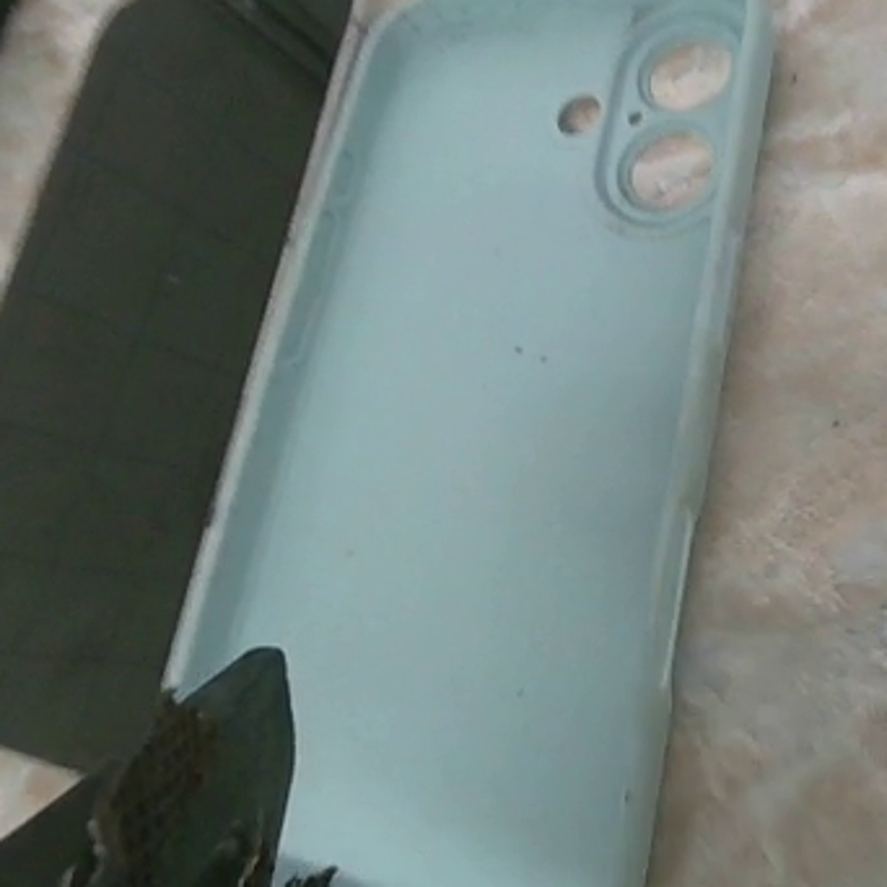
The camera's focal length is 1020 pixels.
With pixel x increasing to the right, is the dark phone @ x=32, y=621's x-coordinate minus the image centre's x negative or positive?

Negative

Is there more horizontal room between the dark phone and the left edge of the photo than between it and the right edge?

No

